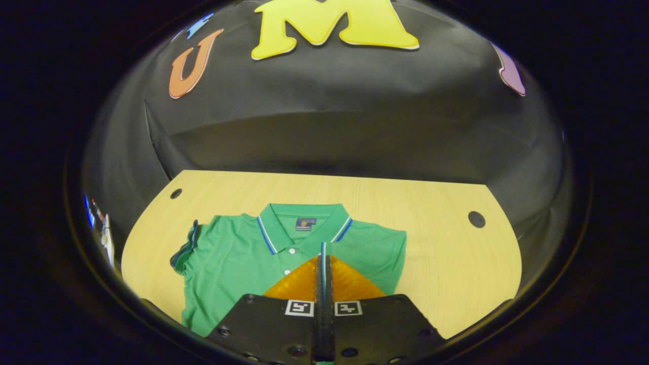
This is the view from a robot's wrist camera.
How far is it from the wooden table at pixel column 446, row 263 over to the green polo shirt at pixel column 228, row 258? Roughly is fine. roughly 37 cm
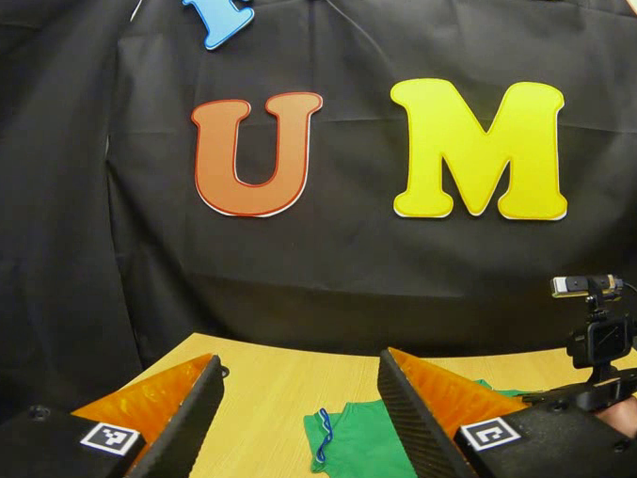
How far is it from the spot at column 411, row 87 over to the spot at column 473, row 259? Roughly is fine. roughly 36 cm
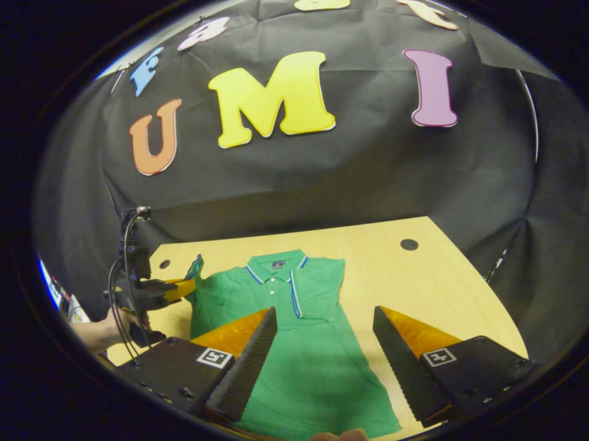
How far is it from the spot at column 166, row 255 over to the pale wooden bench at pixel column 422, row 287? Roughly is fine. roughly 87 cm
